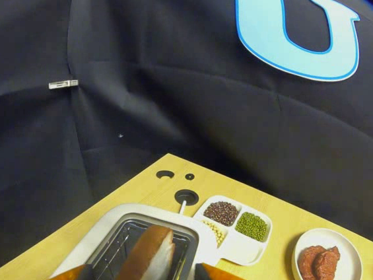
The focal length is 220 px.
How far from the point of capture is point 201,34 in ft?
1.649

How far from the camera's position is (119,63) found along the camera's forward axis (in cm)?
63.3

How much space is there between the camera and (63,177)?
0.658m

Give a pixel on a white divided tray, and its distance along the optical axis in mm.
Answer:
(247,252), 322 mm

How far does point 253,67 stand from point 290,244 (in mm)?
454

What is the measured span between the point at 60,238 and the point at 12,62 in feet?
1.744

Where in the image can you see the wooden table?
(280, 207)

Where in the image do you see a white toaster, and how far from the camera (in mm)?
[121,217], 194 mm

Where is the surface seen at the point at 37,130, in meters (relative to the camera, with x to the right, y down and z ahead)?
(-0.436, -0.058, 0.542)

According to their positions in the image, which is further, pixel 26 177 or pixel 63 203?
pixel 63 203

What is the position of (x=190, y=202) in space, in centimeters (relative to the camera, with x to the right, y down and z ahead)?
(1.1, 15.3, 45.1)

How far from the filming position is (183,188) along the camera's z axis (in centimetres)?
50.1

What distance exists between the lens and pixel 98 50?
60.8 cm

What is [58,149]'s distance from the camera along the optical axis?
0.626 metres

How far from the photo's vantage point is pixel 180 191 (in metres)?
0.483

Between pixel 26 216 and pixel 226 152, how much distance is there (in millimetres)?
679

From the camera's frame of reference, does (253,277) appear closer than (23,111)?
Yes

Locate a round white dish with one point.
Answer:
(349,259)

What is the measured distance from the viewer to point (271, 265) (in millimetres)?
316

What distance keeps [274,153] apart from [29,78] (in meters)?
0.703

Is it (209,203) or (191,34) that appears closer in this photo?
(209,203)
